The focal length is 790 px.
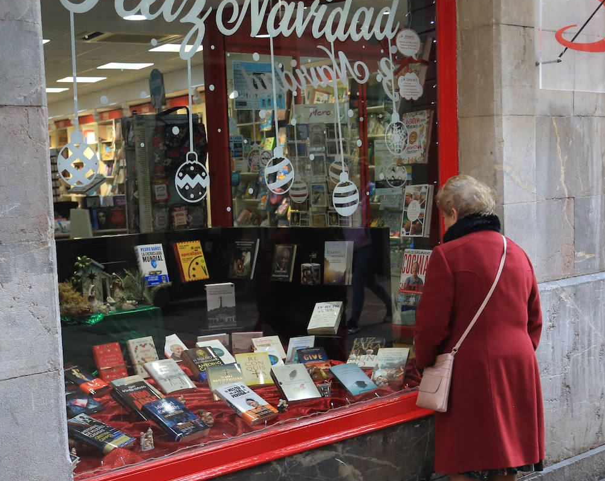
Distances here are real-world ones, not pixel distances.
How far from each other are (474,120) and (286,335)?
5.33 feet

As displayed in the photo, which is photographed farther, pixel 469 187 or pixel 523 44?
pixel 523 44

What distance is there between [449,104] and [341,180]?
0.75 meters

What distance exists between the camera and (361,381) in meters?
4.43

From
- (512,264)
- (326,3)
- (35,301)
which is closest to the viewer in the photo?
(35,301)

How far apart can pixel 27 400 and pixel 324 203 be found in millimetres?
2336

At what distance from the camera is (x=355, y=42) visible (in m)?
4.51

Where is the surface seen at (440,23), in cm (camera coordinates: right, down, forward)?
(78, -124, 458)

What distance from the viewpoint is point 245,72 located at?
13.5 ft

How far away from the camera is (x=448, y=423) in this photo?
352cm

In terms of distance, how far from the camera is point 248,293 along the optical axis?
470cm

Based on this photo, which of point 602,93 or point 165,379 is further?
point 602,93

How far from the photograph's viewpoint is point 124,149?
13.6 feet

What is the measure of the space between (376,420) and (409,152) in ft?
5.27

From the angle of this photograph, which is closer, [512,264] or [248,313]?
[512,264]

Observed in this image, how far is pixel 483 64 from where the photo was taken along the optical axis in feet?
14.5

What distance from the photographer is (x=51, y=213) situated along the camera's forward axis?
9.05 ft

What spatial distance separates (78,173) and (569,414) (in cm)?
317

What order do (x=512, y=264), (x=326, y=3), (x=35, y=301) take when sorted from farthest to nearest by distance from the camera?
1. (x=326, y=3)
2. (x=512, y=264)
3. (x=35, y=301)

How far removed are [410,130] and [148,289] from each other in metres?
1.78

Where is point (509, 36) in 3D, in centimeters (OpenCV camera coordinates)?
(113, -112, 442)

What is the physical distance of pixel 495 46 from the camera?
4.37 m

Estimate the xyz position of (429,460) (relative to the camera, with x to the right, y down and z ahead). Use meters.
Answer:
(0.70, 1.21, 4.35)
